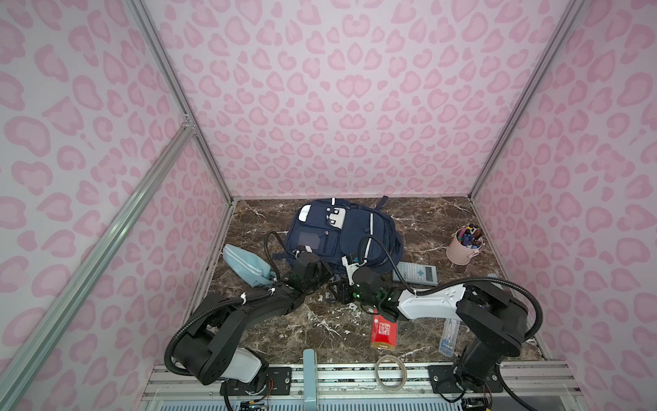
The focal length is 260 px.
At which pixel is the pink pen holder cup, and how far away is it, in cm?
(464, 244), 91.5 cm
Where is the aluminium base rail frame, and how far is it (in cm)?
(396, 382), 75.9 cm
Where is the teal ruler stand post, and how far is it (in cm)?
(310, 357), 74.0 cm
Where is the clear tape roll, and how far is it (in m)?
(405, 372), 0.744 m
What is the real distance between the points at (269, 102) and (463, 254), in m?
0.893
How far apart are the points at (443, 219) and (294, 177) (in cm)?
70.0
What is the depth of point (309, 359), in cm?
73.4
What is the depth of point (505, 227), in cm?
105.4
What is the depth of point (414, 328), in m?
0.846
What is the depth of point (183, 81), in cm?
86.3
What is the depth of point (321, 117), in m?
0.971
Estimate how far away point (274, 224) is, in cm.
113.3
